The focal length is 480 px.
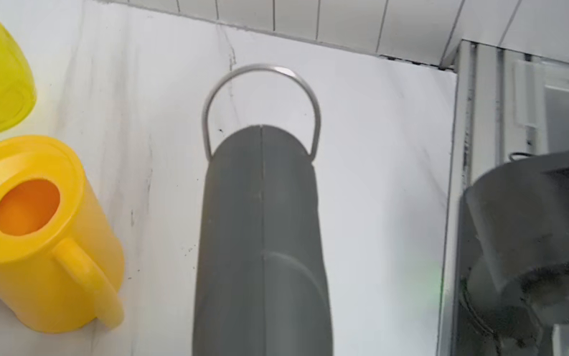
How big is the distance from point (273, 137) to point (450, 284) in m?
0.339

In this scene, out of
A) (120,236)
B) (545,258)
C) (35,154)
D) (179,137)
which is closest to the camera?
(545,258)

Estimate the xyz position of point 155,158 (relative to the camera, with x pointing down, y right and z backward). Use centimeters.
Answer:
(-1.9, -12.6, -46.1)

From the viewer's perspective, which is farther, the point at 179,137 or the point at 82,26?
the point at 82,26

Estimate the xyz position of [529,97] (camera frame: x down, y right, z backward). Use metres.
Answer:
(-0.083, 0.258, -0.537)

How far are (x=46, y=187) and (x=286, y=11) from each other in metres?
0.399

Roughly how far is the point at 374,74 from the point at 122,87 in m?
0.277

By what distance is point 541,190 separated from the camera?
0.968 ft

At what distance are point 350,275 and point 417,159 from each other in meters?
0.137

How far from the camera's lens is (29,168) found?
0.309 metres

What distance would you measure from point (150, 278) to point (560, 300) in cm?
28.4

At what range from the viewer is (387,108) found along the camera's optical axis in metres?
0.514

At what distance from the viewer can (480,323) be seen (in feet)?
1.270

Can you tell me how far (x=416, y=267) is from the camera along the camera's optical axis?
42.4cm

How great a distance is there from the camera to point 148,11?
576 mm

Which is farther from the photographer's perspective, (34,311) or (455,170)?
(455,170)

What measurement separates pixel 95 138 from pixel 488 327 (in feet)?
1.234

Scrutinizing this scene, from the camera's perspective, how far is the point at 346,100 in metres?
0.517

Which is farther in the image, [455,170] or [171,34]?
[171,34]

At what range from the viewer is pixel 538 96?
21.23 inches

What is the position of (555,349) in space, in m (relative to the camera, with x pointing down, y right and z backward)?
(0.119, 0.202, -0.395)

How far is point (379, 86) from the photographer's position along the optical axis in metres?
0.531

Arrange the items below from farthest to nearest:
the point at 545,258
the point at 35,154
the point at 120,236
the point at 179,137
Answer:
the point at 179,137, the point at 120,236, the point at 35,154, the point at 545,258
